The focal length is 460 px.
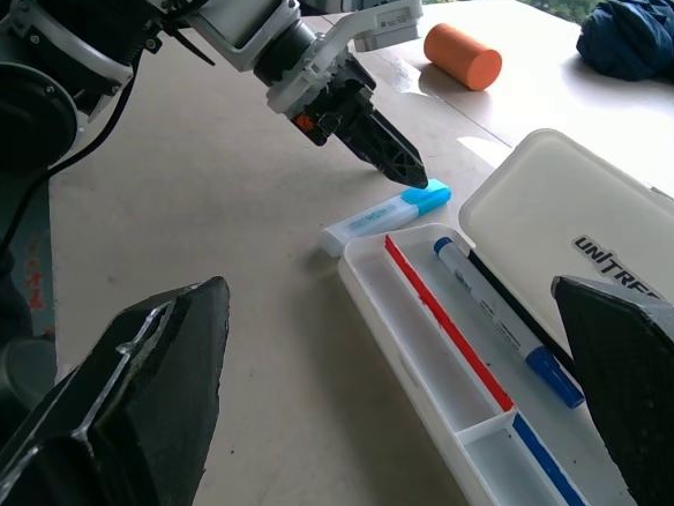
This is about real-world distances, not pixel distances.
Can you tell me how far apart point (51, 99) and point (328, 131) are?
0.164 meters

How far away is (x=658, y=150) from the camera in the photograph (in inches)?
16.58

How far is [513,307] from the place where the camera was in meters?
0.267

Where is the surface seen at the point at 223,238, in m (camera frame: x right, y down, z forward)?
(-0.077, -0.010, 0.310)

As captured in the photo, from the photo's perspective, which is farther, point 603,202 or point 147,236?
point 147,236

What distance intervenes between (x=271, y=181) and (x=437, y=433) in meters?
0.225

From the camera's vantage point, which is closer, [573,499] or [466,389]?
[573,499]

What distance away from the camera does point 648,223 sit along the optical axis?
0.754 ft

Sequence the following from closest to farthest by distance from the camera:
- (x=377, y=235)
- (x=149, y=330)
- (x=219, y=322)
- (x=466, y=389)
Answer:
(x=149, y=330), (x=219, y=322), (x=466, y=389), (x=377, y=235)

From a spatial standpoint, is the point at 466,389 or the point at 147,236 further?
the point at 147,236

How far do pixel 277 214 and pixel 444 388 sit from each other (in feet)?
0.557

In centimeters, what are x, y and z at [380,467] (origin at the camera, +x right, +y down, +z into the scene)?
(2.0, 9.7, 20.6)

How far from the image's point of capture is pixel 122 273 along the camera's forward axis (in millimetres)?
284

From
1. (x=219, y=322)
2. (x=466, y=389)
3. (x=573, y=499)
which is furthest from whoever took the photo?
(x=466, y=389)

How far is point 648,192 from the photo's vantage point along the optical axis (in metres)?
0.234

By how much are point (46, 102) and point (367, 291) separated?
0.678 feet

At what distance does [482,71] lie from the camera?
19.26 inches

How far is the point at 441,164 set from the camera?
1.274ft

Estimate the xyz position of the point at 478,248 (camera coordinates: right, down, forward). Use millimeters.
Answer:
(92, -2, 293)

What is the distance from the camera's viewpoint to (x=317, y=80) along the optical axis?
0.293m

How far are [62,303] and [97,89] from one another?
128mm

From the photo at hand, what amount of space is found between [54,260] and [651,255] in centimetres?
34.4

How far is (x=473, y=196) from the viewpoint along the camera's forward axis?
0.994 feet
